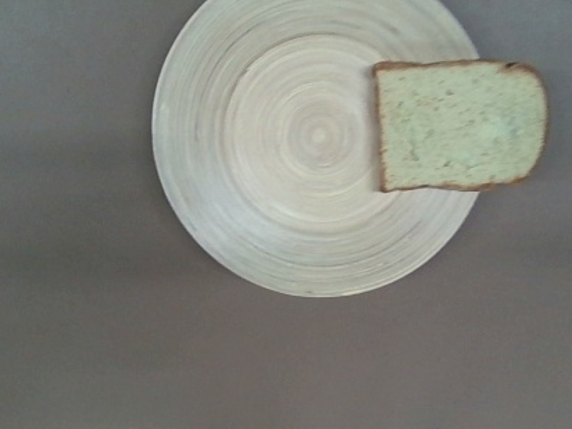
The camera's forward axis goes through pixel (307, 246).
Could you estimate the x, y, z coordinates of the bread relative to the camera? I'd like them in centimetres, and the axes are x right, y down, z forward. (13.4, -10.5, 45.8)
